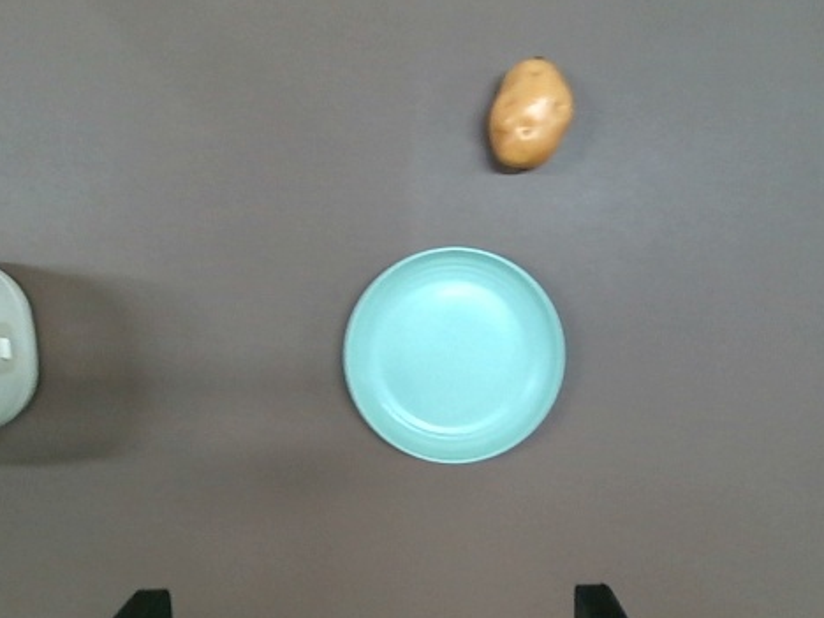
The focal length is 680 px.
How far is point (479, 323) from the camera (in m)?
0.626
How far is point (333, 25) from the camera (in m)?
0.603
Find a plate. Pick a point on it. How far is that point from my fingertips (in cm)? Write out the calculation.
Where the fingertips would meet: pixel (381, 579), depth ≈ 15.5 cm
Plate: pixel (453, 335), depth ≈ 62.8 cm
Forward = object depth - fingertip depth = 62.8 - 15.5 = 47.3 cm
Right of the fingertips ≈ 3.7 cm
Down from the fingertips ≈ -6.3 cm
Straight-line distance = √(forward² + right² + down²) = √(47.3² + 3.7² + (-6.3)²) = 47.9 cm
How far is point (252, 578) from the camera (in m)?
0.666
